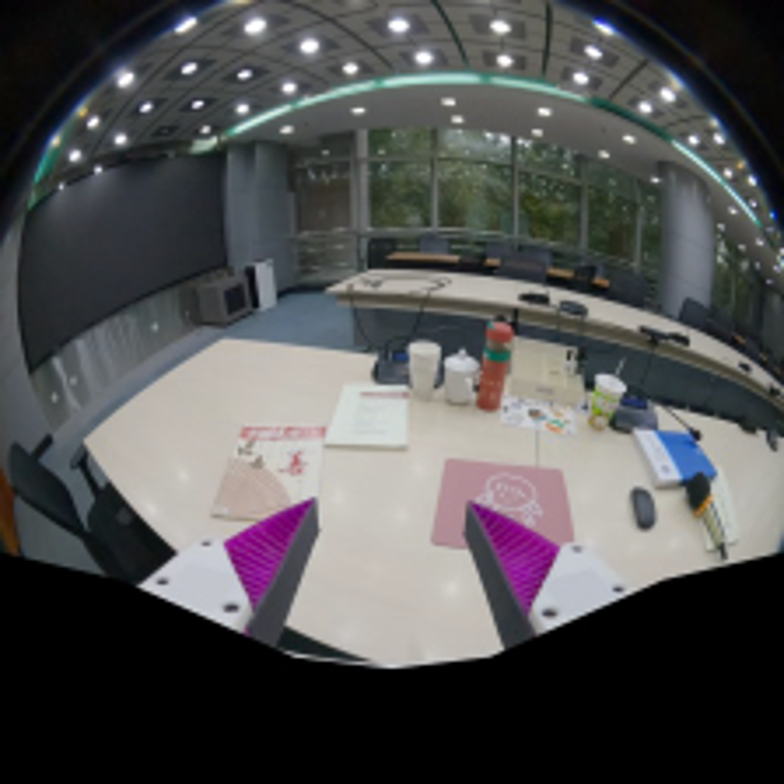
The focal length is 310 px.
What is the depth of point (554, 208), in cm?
389.9
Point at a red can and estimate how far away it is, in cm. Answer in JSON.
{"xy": [495, 379], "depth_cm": 72.5}
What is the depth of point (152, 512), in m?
0.451
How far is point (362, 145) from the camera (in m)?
3.957
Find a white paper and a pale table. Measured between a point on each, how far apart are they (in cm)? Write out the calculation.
White paper: at (369, 421), depth ≈ 72.1 cm
Pale table: at (211, 414), depth ≈ 76.6 cm
Gap in the image plane ≈ 46.2 cm
Depth gap = 76.6 - 72.1 = 4.5 cm
Distance = √(gap in the image plane² + depth gap²) = √(46.2² + 4.5²) = 46.4 cm
